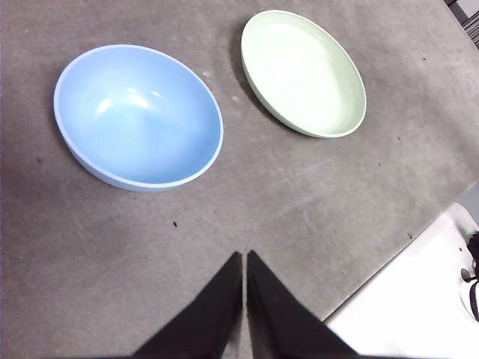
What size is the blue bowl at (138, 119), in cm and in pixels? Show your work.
Physical size ~ 13.9 cm
Edge pixels: (55, 117), (221, 117)
Size in the image = 221 - 55 = 166 px
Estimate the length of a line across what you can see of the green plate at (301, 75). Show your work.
Physical size ~ 19.8 cm
Edge pixels: (248, 21), (356, 129)
Size in the image = sqrt((356 - 248)**2 + (129 - 21)**2) = 153 px
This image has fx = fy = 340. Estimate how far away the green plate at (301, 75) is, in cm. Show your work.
Depth = focal length * physical size / size in the image = 340 * 19.8 / 153 = 44.0 cm
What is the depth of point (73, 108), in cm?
27.9
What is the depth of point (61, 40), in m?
0.334
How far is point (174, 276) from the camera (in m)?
0.296
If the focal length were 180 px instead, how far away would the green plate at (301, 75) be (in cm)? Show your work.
Depth = focal length * physical size / size in the image = 180 * 19.8 / 153 = 23.3 cm
